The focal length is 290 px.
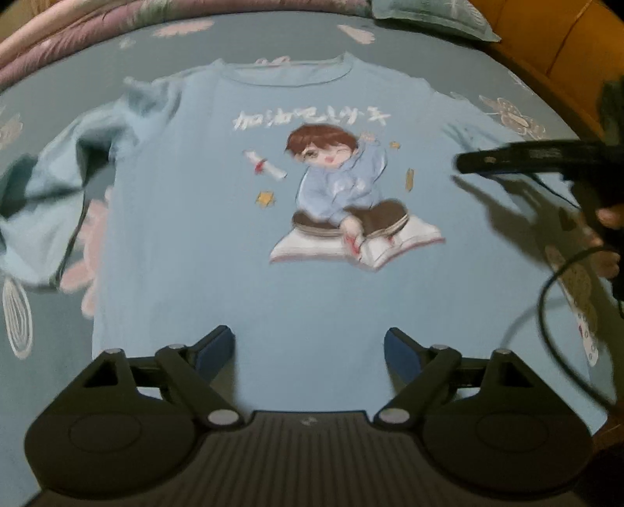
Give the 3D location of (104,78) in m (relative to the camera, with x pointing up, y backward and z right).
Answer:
(0.309, -0.316, -0.342)

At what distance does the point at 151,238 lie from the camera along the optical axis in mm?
180

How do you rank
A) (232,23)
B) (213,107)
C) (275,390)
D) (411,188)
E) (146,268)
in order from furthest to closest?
(232,23)
(213,107)
(411,188)
(146,268)
(275,390)

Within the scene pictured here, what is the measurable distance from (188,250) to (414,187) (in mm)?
183

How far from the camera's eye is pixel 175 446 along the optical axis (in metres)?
0.047

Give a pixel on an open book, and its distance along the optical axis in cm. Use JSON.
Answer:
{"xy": [312, 247], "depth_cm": 18.8}

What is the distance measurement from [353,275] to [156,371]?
0.128 metres

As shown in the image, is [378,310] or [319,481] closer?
[319,481]

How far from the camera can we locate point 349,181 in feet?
0.731

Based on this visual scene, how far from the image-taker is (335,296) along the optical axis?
0.567 ft

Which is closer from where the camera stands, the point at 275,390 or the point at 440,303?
the point at 275,390

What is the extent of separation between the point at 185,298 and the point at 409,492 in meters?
0.157

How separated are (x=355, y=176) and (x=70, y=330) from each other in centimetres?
24.2

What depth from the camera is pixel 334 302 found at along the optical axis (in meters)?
0.171

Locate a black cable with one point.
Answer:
(541, 312)

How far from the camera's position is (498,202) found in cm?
23.7

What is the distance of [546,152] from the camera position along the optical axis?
136mm

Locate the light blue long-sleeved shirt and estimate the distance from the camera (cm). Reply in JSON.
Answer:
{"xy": [218, 241], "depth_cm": 18.4}

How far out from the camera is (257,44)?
384 millimetres

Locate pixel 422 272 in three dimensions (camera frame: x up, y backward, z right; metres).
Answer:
(-0.006, -0.188, 0.077)

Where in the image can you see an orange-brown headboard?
(546,39)
